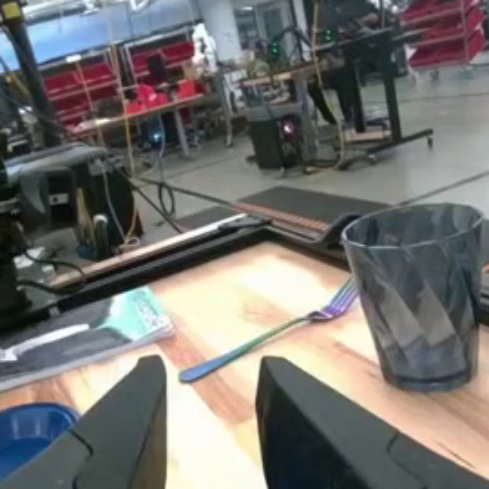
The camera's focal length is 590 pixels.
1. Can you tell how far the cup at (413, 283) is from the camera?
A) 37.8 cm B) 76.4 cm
A) 37.8 cm
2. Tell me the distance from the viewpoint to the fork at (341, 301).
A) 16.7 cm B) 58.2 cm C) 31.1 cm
B) 58.2 cm
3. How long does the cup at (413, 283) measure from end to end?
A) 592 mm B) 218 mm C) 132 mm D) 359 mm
C) 132 mm
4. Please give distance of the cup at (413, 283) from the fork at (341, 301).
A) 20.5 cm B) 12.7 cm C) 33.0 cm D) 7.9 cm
A) 20.5 cm
